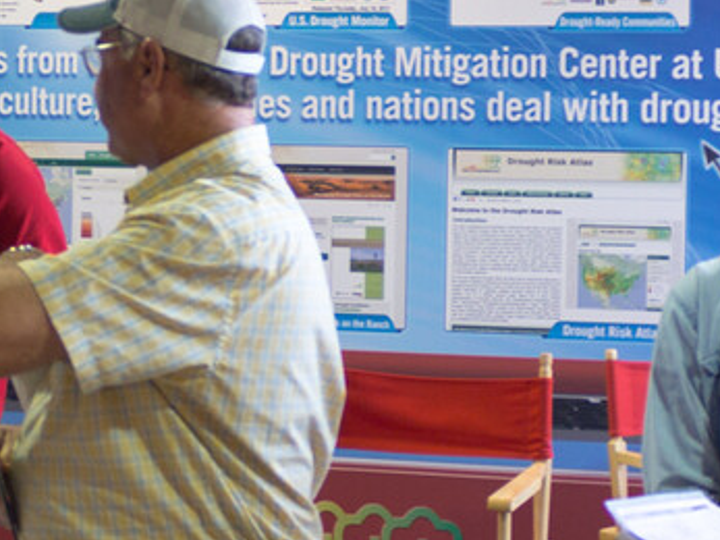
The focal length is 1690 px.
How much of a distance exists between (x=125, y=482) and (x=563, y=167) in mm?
2337

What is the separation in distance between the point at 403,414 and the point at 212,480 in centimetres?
203

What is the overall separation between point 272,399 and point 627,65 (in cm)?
231

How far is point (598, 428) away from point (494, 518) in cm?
34

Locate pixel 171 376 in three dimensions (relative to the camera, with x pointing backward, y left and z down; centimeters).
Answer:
(-197, 22, 13)

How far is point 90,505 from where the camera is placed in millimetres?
2013

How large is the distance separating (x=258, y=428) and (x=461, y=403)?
6.58 ft

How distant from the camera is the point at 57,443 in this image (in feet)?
6.66

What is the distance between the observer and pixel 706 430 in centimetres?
268

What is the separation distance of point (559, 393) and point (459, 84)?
0.79m

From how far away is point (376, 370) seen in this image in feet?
13.6

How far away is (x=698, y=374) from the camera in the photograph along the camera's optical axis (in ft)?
8.83

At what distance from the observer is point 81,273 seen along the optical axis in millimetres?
1908

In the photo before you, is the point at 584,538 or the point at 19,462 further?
the point at 584,538

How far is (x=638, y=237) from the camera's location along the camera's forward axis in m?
4.15

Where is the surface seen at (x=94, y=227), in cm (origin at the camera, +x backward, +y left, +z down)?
(-427, 68, -11)

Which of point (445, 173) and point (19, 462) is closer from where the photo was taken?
point (19, 462)

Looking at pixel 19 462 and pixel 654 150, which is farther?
pixel 654 150

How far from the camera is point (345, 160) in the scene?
4.20 meters

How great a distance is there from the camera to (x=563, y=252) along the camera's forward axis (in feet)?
13.7

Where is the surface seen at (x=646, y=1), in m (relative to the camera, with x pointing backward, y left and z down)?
(-4.11, -0.67, -0.64)
